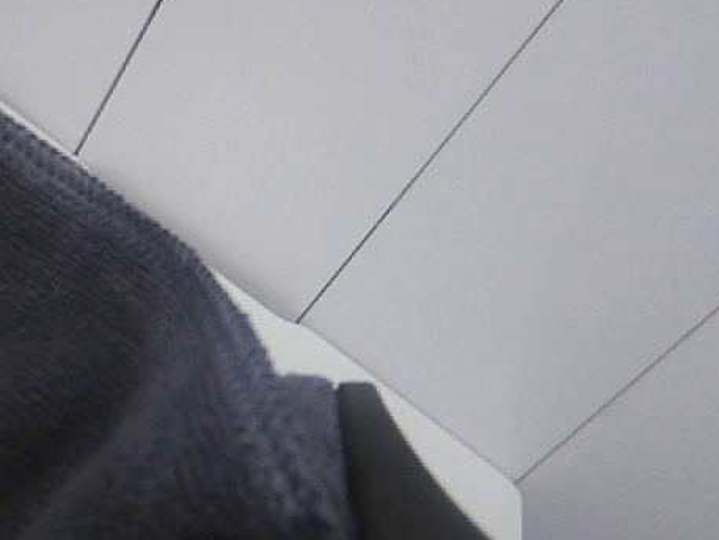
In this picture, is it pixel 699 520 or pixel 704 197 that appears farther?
pixel 699 520

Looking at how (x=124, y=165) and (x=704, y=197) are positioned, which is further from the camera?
(x=124, y=165)

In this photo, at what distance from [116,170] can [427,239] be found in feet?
1.28

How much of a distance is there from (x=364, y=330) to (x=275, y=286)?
0.12m

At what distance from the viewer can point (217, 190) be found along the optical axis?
36.44 inches

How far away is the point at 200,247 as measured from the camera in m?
0.97

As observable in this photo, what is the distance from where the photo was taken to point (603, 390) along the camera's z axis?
2.987ft

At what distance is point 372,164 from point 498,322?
0.761 feet

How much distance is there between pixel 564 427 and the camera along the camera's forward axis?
0.95 meters

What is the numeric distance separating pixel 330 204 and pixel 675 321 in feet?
1.28

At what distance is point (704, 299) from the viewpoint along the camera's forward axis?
830 millimetres

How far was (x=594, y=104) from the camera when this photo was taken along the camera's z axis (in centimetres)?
76.9

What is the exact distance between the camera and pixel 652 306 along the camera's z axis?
848 millimetres

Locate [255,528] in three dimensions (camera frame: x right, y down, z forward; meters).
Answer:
(-0.010, 0.026, 0.079)

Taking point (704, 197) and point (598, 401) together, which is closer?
point (704, 197)

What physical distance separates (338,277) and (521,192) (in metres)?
0.24

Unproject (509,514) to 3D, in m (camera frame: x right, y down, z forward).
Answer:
(0.182, 0.297, 0.985)

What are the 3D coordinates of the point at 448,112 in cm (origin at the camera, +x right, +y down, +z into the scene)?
(9.1, -16.3, 80.8)

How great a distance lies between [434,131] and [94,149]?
1.368ft

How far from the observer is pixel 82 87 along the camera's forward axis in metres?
0.91

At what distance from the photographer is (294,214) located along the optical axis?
0.91 metres
